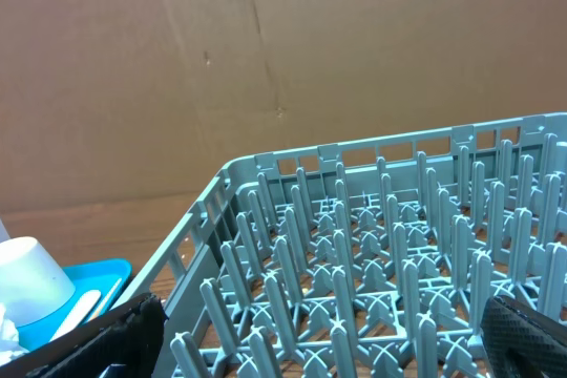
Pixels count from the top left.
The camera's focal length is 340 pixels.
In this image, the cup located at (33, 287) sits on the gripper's left.
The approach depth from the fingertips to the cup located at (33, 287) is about 9.0 in.
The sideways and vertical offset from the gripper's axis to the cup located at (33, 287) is 13.0 in left and 7.5 in down.
